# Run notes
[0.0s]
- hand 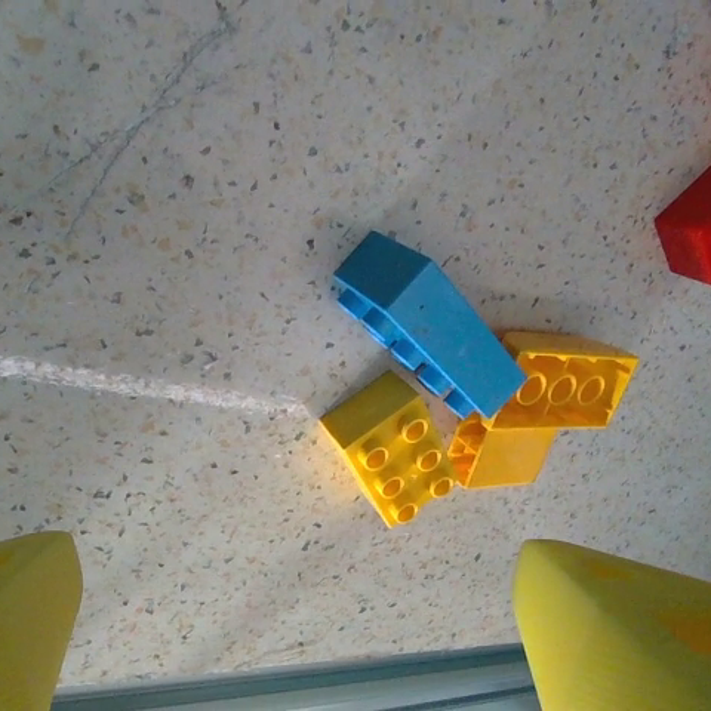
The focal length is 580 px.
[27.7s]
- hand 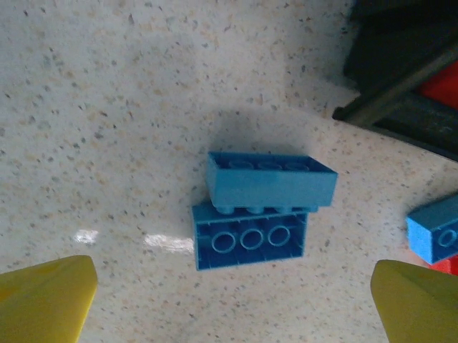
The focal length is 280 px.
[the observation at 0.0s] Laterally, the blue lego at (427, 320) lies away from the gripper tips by 3.6 cm right.
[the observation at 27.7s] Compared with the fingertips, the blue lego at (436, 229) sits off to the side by 13.3 cm right.
